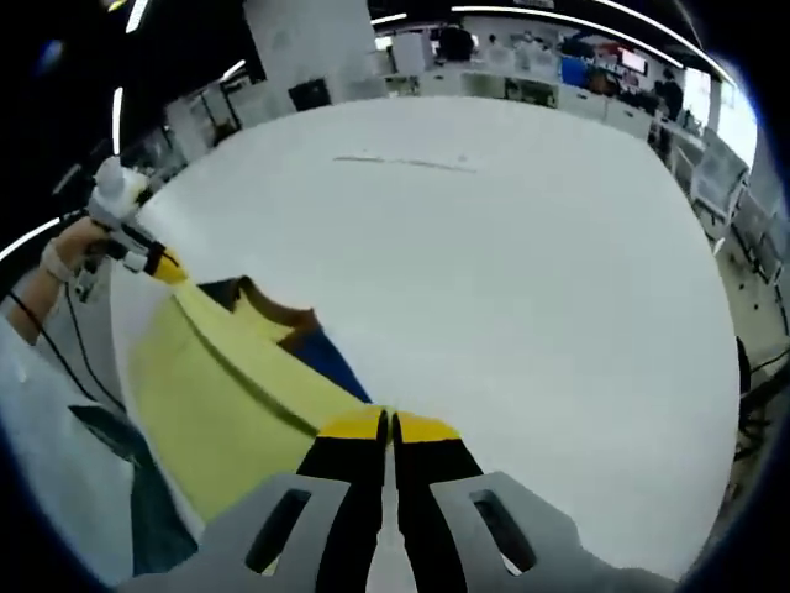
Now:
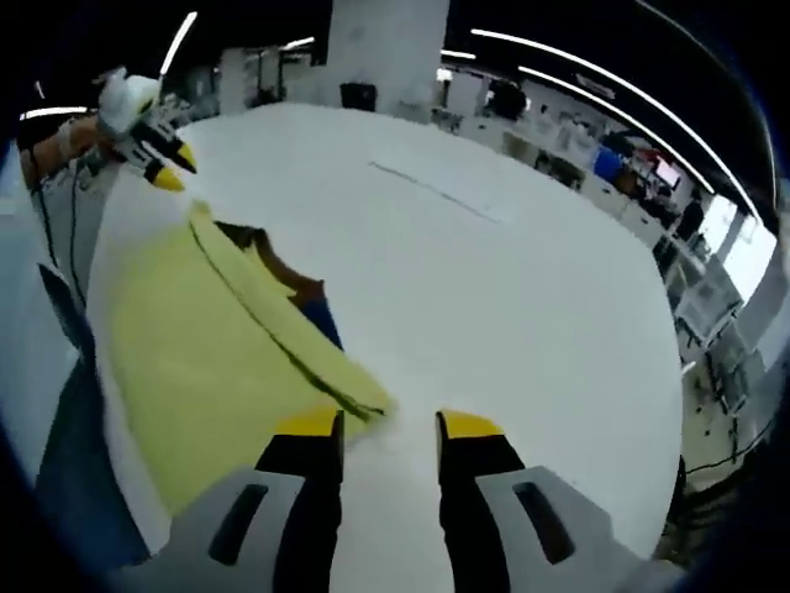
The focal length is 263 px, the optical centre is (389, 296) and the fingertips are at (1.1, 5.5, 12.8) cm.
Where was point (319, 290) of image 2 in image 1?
[312, 320]
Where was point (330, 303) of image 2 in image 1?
[326, 327]
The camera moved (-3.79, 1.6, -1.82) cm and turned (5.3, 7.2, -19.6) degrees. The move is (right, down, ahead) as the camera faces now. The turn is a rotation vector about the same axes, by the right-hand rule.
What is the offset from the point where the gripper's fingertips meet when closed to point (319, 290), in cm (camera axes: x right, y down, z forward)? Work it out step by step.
Same point in image 1: (312, 320)
Lens distortion: small
With the camera's turn undone = (312, 320) rotated by (-5.3, -7.2, 19.6) degrees = (266, 311)
Disparity in x = 266 − 319 = -53 px
Pixels from centre = 266 − 389 = -123 px
Depth = (focal length × move right − pixels from centre × move ahead) / disparity = (263 × (-3.79) − (-123) × (-1.82)) / (-53) = (-996.77 − 223.86) / (-53) = -1220.63 / (-53) = 23.0 cm
Right of the camera ≈ -6.4 cm
Down from the camera ≈ -0.5 cm
From the fingertips = (right, down, depth) − fingertips = (-6.4, -0.5, 23.0) − (1.1, 5.5, 12.8) = (-7.5, -6.0, 10.2) cm
Between the fingers? no
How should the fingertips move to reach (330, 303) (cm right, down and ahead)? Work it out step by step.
Same point in image 1: (326, 327)
Lens distortion: small
With the camera's turn undone = (326, 327) rotated by (-5.3, -7.2, 19.6) degrees = (278, 323)
Disparity in x = 278 − 330 = -52 px
Pixels from centre = 278 − 389 = -111 px
Depth = (focal length × move right − pixels from centre × move ahead) / disparity = (263 × (-3.79) − (-111) × (-1.82)) / (-52) = (-996.77 − 202.02) / (-52) = -1198.79 / (-52) = 23.1 cm
Right of the camera ≈ -5.4 cm
Down from the camera ≈ 0.6 cm
From the fingertips = (right, down, depth) − fingertips = (-5.4, 0.6, 23.1) − (1.1, 5.5, 12.8) = (-6.5, -4.9, 10.3) cm
Between the fingers? no
